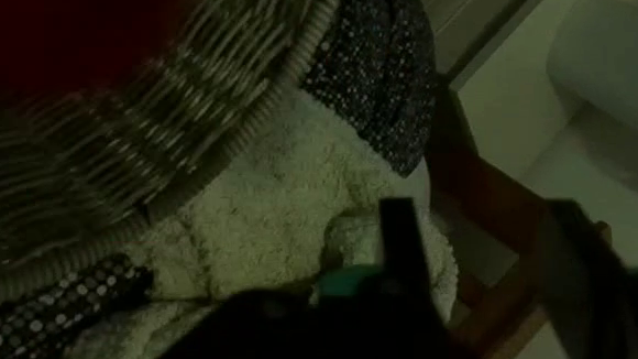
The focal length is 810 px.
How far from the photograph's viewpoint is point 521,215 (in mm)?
1057

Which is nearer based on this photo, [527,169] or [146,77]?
[146,77]

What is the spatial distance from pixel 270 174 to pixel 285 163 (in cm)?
1.9

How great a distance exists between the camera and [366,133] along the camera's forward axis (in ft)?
2.56

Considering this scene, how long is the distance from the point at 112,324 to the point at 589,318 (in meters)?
0.53

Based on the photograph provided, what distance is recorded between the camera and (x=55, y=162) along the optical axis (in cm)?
31.3

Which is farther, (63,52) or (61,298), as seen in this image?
(61,298)

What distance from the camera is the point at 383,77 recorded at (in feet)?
2.64

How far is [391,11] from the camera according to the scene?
2.672 feet

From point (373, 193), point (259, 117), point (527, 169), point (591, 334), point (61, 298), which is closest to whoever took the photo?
point (591, 334)

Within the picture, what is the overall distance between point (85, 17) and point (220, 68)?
6.4 centimetres

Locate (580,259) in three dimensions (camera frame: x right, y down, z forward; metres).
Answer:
(0.047, 0.014, 0.145)

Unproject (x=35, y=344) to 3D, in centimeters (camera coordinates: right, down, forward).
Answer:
(-21.3, 12.4, 61.5)

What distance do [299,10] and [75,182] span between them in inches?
4.21

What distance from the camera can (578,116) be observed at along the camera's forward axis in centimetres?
127.8

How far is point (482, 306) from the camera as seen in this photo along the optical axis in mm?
1012

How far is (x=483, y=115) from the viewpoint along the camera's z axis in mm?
1098
